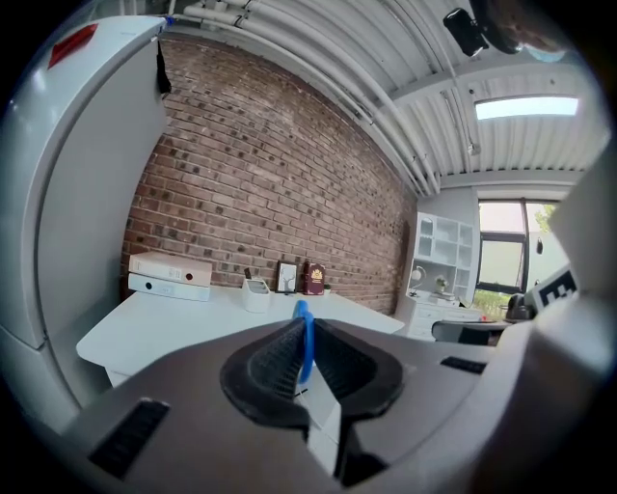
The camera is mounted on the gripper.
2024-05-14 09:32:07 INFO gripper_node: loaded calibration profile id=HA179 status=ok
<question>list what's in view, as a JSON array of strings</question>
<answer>["gripper fingers", "blue item in the gripper", "white desk", "binders", "white pen holder", "picture frame", "dark red item with gold emblem", "brick wall", "white shelving", "window", "ceiling pipes", "tall pale cabinet or fridge"]</answer>
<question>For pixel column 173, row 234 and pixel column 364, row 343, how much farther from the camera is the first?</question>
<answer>~20.3 inches</answer>
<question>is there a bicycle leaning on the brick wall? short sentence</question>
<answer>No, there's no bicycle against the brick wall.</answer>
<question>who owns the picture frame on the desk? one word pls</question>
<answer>Unknown</answer>
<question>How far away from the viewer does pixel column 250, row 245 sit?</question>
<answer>~32.2 inches</answer>
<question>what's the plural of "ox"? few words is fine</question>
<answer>It's "oxen"</answer>
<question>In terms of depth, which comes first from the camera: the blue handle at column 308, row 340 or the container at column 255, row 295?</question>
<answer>the blue handle</answer>
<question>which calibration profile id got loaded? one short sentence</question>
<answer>The loaded calibration profile id is HA179.</answer>
